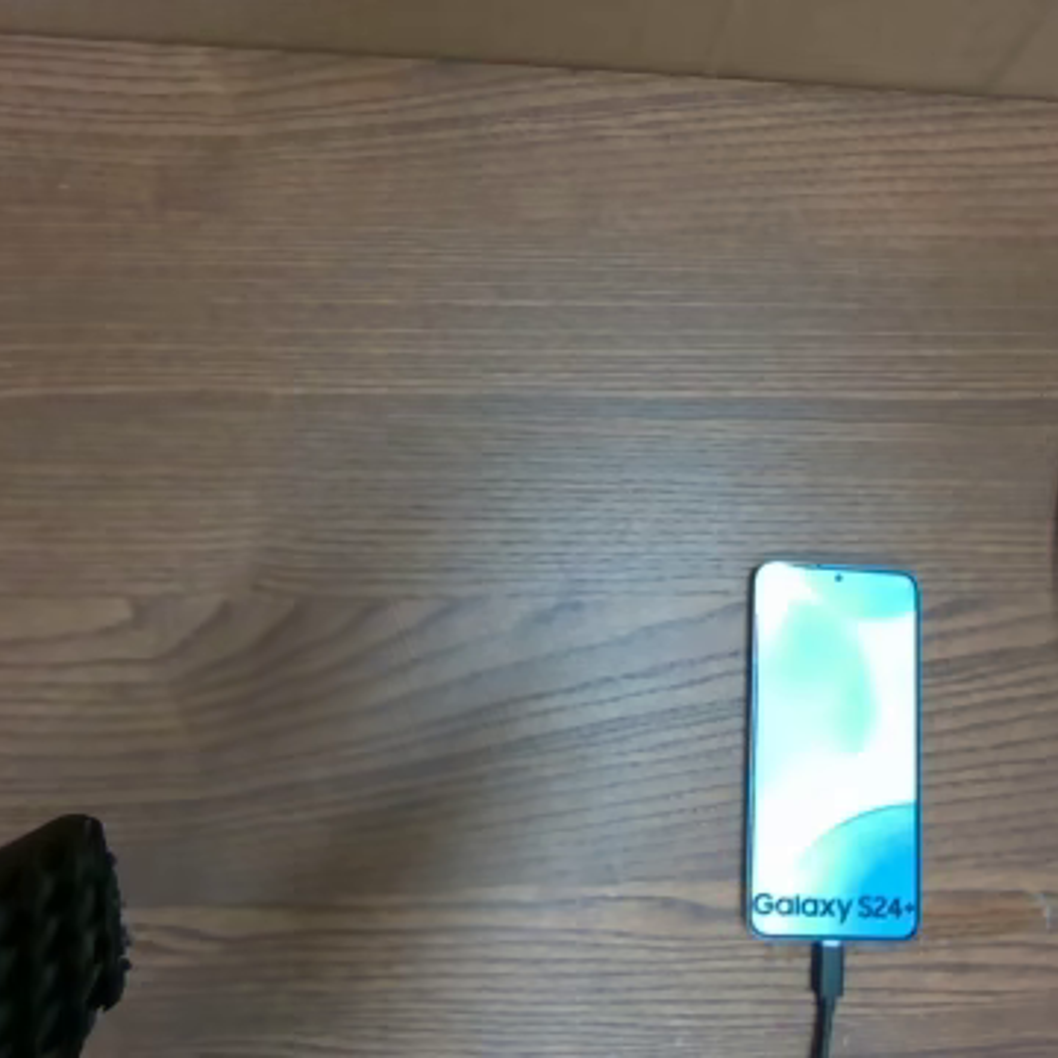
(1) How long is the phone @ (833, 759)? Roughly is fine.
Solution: I'd guess 16 cm.
